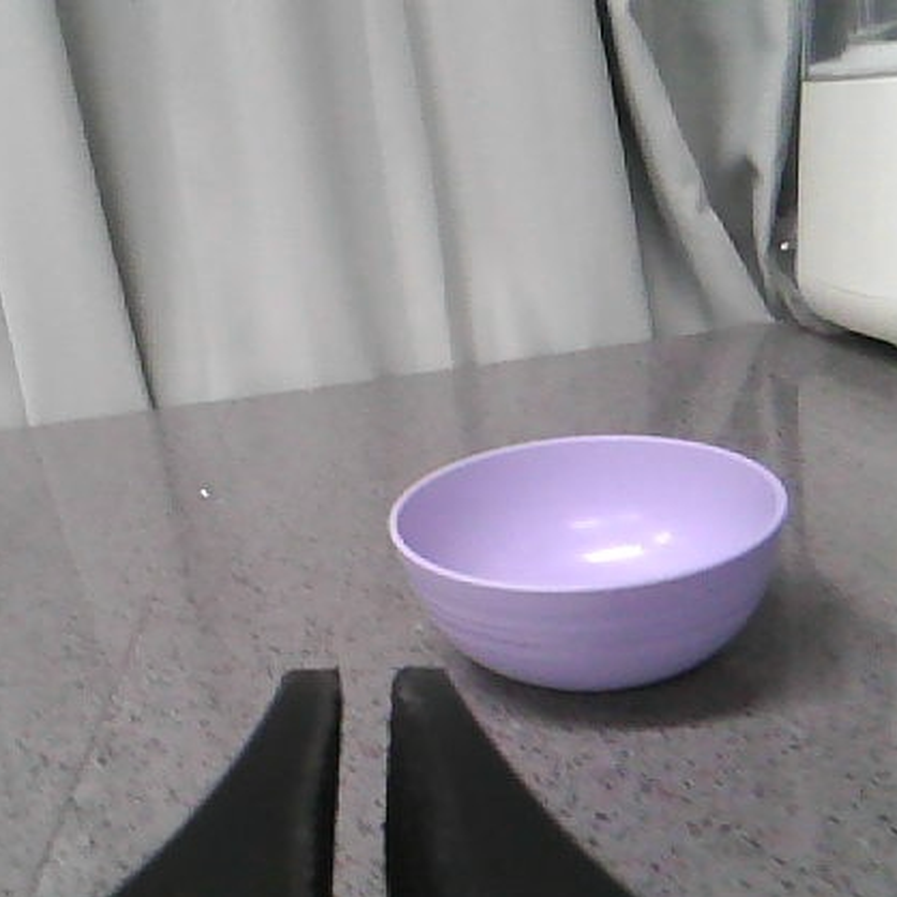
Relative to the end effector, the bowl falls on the right.
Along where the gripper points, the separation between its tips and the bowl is 27.3cm.
